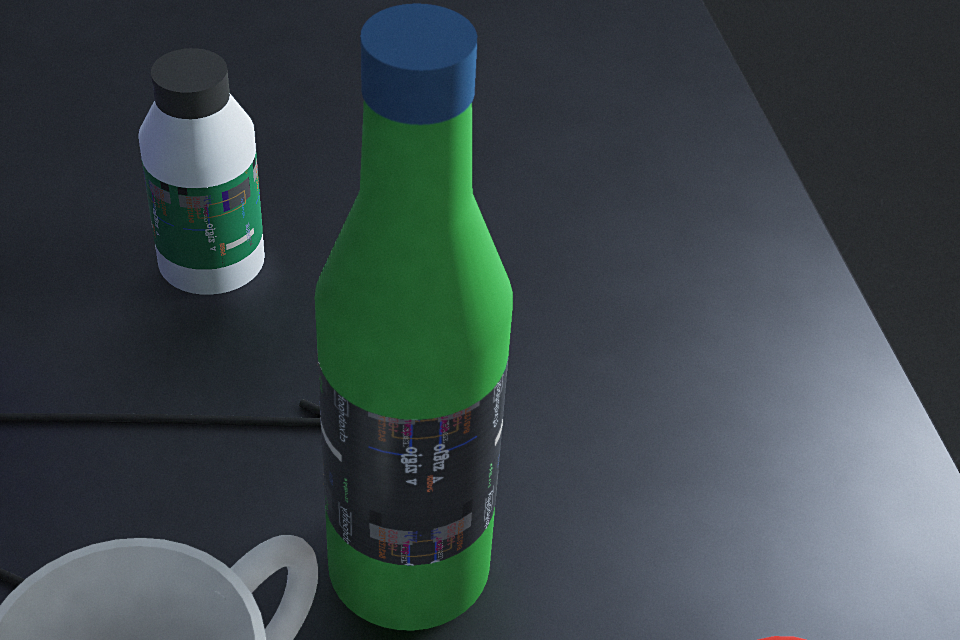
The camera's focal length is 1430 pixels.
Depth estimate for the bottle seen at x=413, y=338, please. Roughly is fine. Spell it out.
forty-one centimetres
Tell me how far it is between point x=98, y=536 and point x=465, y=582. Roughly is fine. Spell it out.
fourteen centimetres
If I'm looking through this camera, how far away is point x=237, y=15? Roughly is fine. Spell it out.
seventy-eight centimetres
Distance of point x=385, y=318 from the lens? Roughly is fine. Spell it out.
forty-one centimetres
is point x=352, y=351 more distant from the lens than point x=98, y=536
no
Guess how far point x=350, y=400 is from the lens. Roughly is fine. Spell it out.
forty-three centimetres
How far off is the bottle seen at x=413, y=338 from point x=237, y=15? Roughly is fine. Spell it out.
forty-two centimetres
